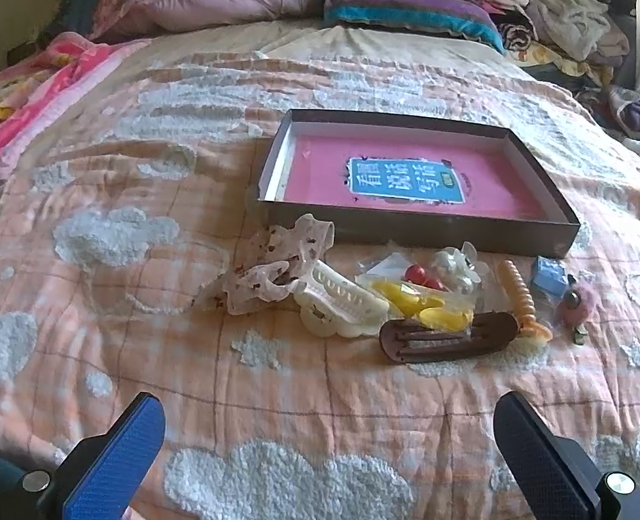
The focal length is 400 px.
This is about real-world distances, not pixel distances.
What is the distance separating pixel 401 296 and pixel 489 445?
11.8 centimetres

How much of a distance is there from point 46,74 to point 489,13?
168.0cm

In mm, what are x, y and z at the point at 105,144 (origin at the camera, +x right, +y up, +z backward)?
(-294, 164, -485)

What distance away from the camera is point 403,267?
32.3 cm

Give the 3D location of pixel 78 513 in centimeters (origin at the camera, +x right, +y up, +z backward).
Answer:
(-4.9, -5.0, -5.8)

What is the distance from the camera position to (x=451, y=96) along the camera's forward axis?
0.686 m

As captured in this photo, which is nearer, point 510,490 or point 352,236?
point 510,490

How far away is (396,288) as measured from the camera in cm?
27.0

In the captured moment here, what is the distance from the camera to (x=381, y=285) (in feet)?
0.895

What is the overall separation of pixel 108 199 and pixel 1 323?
0.187m

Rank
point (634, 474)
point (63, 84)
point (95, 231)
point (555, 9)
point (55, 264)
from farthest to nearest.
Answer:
1. point (555, 9)
2. point (63, 84)
3. point (95, 231)
4. point (55, 264)
5. point (634, 474)

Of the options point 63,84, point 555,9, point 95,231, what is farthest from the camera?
point 555,9

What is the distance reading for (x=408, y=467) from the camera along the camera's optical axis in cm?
22.3

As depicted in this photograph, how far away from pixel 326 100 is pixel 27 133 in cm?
54.3

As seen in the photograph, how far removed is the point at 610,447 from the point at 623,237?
270 mm

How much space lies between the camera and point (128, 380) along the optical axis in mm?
251

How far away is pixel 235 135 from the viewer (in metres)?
0.512

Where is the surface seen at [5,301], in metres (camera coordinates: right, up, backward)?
(-0.290, -0.033, -0.288)

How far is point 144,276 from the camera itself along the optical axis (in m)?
0.315

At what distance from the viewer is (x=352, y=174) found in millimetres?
438

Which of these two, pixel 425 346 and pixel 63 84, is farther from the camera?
pixel 63 84

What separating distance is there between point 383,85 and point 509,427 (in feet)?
2.350
